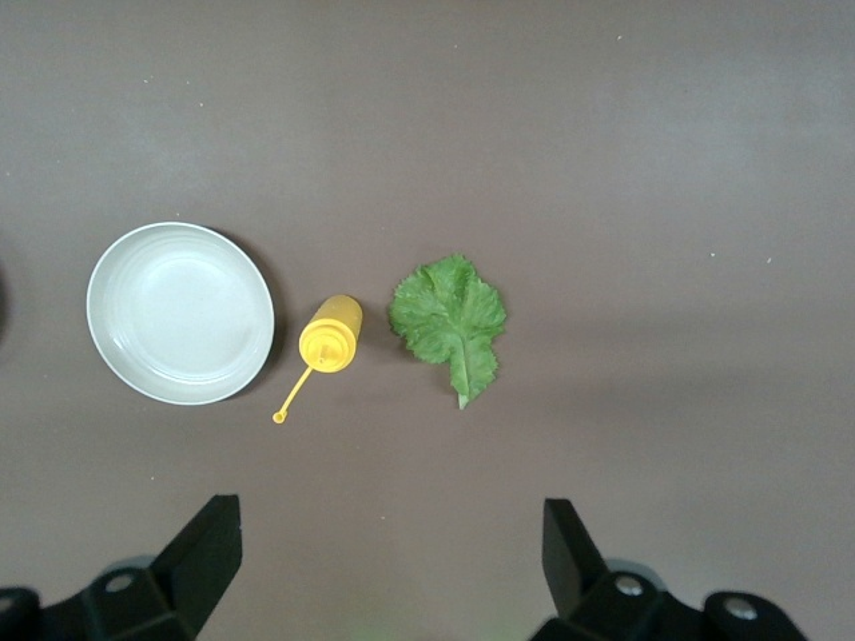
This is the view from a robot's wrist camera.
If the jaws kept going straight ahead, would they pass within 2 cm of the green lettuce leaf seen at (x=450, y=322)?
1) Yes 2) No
2) No
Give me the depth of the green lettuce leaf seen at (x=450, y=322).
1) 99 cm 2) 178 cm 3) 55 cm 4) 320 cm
3) 55 cm
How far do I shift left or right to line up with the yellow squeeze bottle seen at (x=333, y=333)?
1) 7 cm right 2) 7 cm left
2) 7 cm left
